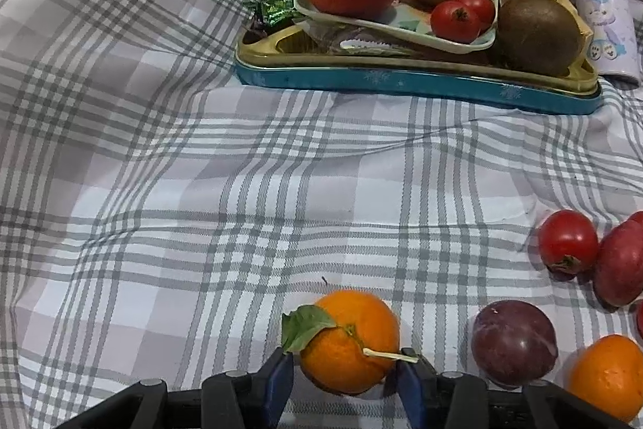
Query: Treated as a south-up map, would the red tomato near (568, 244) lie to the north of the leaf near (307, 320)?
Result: no
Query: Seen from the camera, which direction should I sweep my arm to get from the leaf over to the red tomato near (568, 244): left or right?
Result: right
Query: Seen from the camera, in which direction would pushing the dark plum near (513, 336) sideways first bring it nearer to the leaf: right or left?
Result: left
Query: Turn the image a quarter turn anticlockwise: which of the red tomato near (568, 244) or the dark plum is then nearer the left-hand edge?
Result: the red tomato
